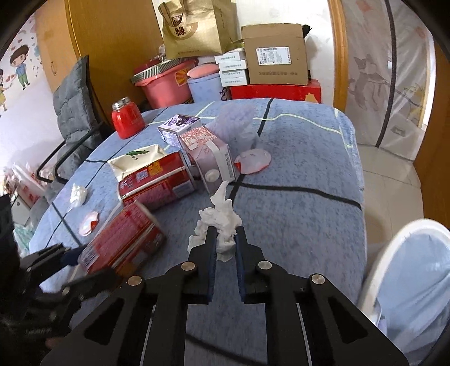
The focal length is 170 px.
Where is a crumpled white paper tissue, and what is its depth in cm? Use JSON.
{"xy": [218, 222], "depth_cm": 11.4}
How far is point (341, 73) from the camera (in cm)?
51.4
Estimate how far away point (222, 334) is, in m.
0.094
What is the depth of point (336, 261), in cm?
11.3
